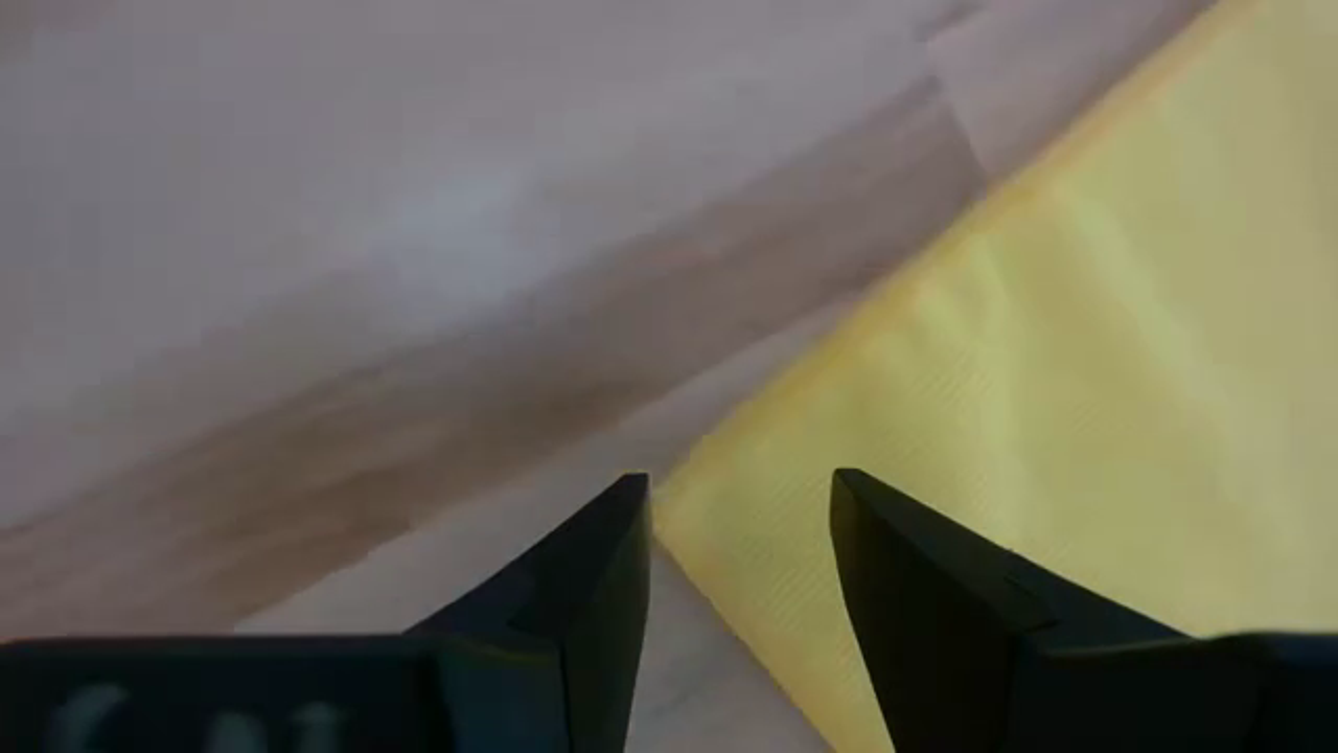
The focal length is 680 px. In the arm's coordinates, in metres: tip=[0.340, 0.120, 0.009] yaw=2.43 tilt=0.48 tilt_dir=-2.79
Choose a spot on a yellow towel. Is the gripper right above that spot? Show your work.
Yellow towel: pixel (1075, 379)
Where the gripper would land: (713, 494)
Gap right in the image ≈ 0.077 m
Gap up in the image ≈ 0.022 m
Image right, in the arm's axes = (cos(yaw), sin(yaw)) = (cos(2.43), sin(2.43)) = (-0.757, 0.653)
Image up, in the arm's axes = (-sin(yaw), cos(yaw)) = (-0.653, -0.757)
Move = gap right × image right + gap up × image up = 0.077 × (-0.757, 0.653) + 0.022 × (-0.653, -0.757) = (-0.073, 0.034) m
New position = tip + move = (0.340, 0.120) + (-0.073, 0.034) = (0.267, 0.154) m
Length of the move = √((-0.073)² + 0.034²) = 0.081 m
Lined up (within 0.02 m)? 0.081 ≥ 0.02, so no
